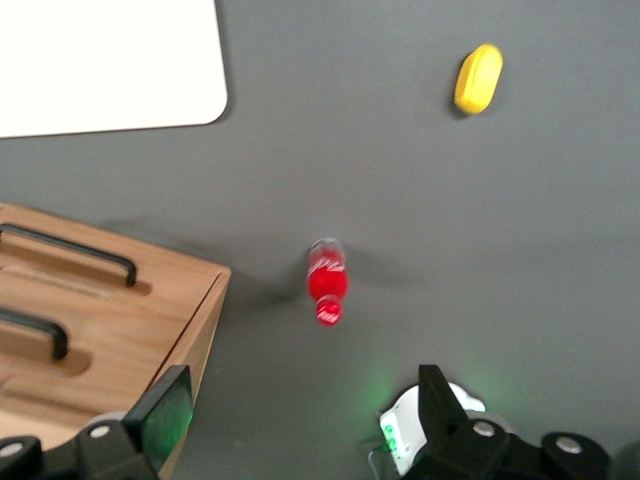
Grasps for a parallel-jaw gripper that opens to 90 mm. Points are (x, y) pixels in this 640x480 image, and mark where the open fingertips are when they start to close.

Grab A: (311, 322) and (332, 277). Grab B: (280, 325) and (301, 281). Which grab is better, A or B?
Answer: A

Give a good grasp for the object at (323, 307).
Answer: [[306, 304], [348, 300]]

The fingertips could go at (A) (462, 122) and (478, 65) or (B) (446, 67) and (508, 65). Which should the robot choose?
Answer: B

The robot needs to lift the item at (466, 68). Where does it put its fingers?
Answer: [[473, 42], [474, 115]]

